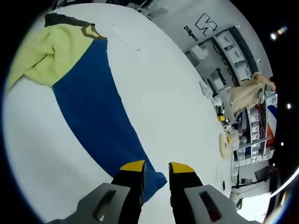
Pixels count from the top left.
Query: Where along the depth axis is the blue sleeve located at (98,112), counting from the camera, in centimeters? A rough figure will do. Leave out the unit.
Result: 16
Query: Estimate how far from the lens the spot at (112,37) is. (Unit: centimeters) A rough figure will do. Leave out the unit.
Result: 24
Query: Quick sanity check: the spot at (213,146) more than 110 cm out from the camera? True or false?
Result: False.
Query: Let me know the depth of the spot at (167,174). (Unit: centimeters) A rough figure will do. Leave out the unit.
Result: 22
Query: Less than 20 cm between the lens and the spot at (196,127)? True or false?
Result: False.
